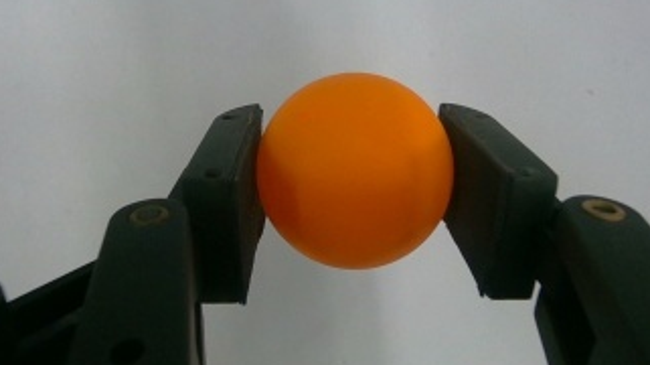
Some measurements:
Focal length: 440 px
- Before the grasp: does the orange ball seen at 353,153 fit within a 2 cm grip aperture? Reply YES or NO.
- NO
